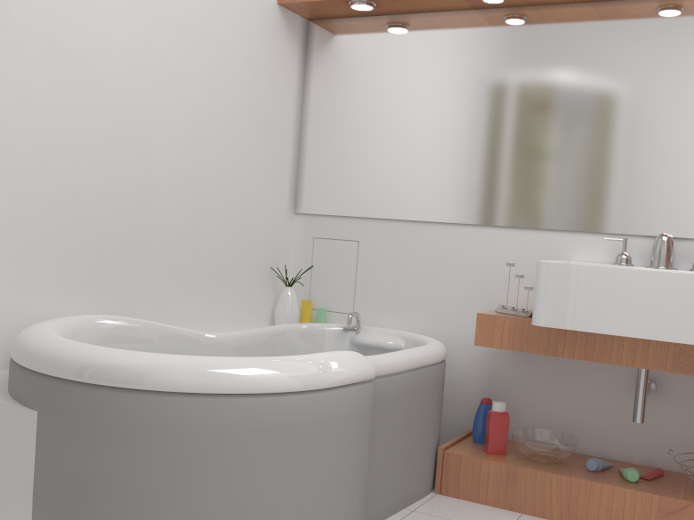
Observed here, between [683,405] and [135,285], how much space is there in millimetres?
2055

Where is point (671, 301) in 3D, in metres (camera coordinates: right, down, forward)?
(1.00, 0.13, 2.43)

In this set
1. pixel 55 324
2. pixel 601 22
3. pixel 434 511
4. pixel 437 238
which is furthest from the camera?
pixel 437 238

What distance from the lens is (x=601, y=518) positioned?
270 cm

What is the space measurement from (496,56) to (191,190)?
135 centimetres

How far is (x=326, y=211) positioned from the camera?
362cm

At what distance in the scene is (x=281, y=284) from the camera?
3642mm

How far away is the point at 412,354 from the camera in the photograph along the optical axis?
2.79m

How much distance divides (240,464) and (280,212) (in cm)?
190

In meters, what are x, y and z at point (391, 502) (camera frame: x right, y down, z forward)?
(0.16, 0.84, 2.70)

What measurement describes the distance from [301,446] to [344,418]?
0.54 feet

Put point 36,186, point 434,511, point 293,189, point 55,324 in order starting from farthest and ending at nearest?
point 293,189
point 434,511
point 36,186
point 55,324

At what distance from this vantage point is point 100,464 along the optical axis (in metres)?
1.79

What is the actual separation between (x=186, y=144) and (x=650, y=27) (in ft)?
5.88

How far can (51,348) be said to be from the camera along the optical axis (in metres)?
1.90

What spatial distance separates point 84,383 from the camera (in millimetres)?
1819

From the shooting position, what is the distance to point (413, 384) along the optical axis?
2768 millimetres

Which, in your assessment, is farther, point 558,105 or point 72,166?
point 558,105

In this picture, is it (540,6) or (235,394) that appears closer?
(235,394)

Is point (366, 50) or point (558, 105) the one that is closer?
point (558, 105)

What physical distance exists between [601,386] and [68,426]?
6.73ft

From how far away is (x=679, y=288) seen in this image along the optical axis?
2418 millimetres

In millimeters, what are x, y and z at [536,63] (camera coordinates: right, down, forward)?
(759, -784, 3169)
